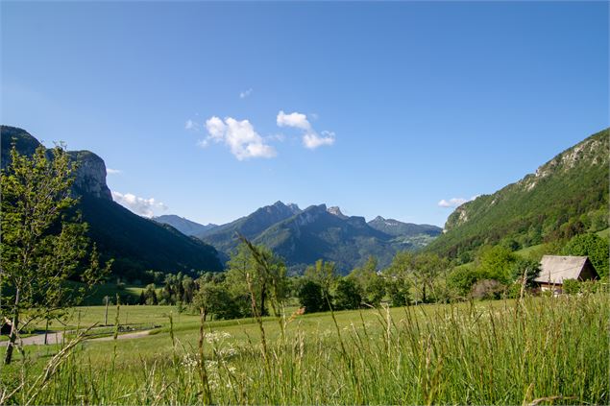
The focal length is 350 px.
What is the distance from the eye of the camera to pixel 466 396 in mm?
2656

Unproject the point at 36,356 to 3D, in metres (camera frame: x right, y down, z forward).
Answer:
(-2.19, 1.25, 2.85)

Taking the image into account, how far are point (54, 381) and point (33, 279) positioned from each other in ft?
51.8

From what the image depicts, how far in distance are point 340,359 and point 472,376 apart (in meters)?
1.11

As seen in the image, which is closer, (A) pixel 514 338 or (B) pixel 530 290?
(A) pixel 514 338

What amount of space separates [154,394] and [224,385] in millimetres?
557

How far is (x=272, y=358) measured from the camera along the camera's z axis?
3.19 metres

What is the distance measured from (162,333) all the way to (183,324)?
16.0ft

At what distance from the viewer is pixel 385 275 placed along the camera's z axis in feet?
11.9

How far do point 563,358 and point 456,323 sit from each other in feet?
3.07

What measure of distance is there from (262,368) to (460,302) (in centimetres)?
349

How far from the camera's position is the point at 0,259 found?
14.2 m

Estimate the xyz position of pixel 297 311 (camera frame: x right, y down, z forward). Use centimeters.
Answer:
(-5, 76, 244)

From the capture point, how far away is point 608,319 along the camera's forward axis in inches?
162

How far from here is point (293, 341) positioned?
2740mm

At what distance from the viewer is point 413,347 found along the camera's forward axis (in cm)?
304

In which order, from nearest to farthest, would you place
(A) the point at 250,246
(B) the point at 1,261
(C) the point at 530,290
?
(A) the point at 250,246 → (C) the point at 530,290 → (B) the point at 1,261

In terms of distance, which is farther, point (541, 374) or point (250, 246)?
point (541, 374)

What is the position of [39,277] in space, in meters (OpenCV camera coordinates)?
(-11.52, 3.26, 15.20)

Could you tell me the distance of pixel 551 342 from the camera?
297 centimetres

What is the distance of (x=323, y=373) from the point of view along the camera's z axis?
12.2ft

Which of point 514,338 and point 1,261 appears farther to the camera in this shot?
point 1,261

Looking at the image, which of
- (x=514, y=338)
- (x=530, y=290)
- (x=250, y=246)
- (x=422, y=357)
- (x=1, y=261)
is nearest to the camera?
(x=250, y=246)
